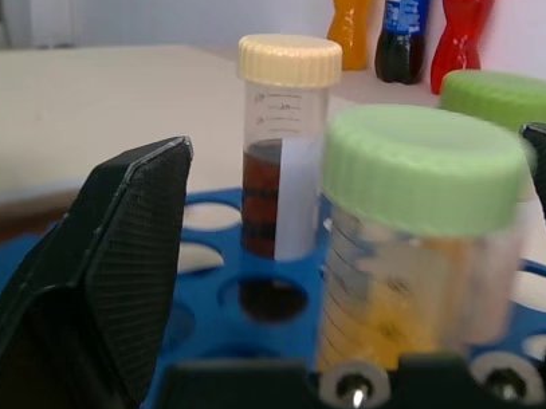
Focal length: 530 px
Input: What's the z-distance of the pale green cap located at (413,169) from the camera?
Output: Estimated at 7.9 cm.
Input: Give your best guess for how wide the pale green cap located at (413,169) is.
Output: Approximately 3.2 cm.
